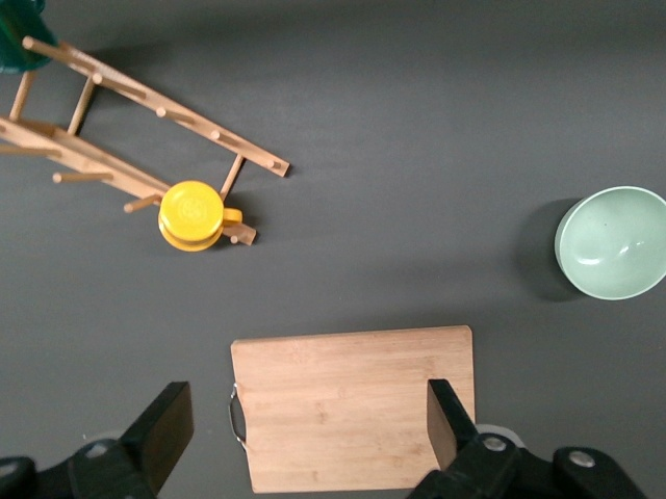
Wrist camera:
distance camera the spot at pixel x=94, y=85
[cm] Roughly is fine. 52 cm.
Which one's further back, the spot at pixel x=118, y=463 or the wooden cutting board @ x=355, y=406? The wooden cutting board @ x=355, y=406.
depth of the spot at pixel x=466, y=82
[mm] 497 mm.
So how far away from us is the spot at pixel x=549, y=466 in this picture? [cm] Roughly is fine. 10 cm.
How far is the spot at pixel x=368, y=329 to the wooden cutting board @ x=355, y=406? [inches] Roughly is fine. 4 in.
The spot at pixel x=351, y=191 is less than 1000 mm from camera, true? Yes.
